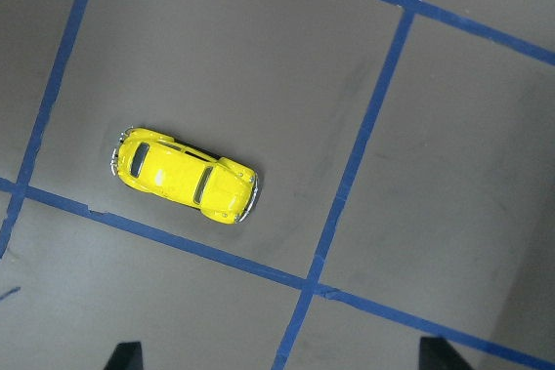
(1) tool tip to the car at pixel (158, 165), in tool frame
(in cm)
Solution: 8 centimetres left, then 6 centimetres up, then 18 centimetres forward
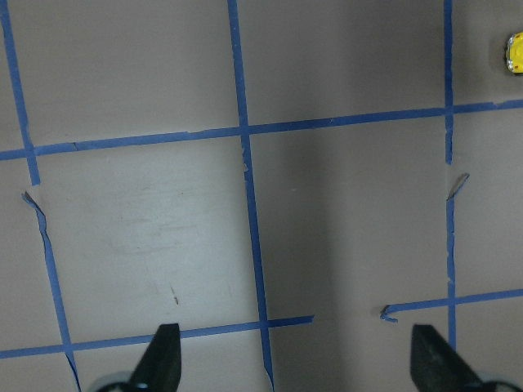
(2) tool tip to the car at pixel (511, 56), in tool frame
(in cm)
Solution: 27 centimetres right, then 19 centimetres up, then 29 centimetres forward
